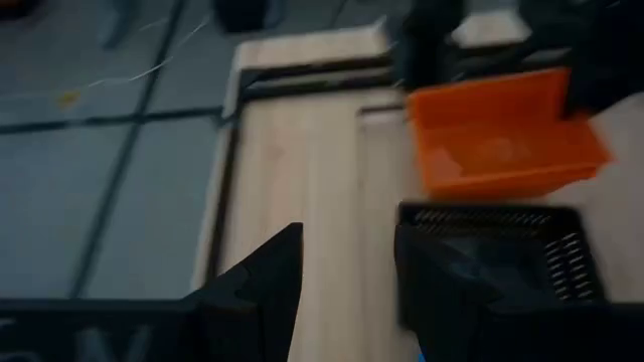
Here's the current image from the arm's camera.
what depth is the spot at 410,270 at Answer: 0.092 m
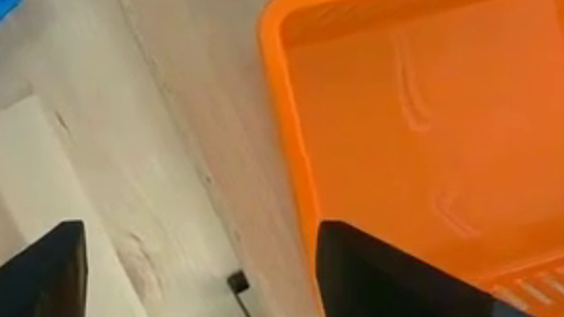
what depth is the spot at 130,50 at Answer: 0.321 m
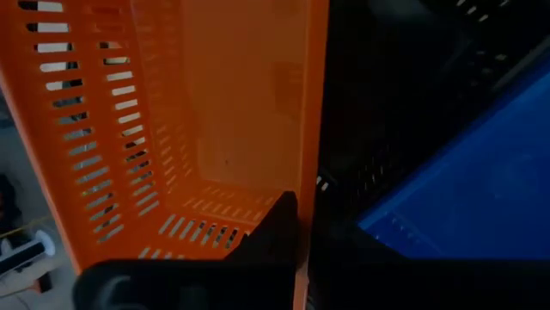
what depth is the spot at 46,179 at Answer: 0.132 m
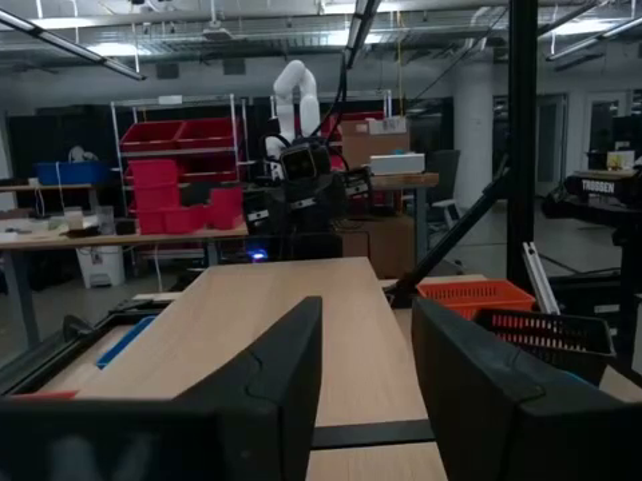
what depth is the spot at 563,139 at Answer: 5.192 m
